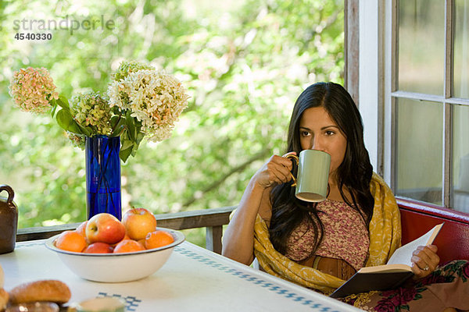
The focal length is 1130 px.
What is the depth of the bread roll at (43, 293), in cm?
221.3
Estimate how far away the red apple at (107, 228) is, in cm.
244.7
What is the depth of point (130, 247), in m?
2.418
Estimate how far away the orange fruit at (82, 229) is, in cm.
248.3
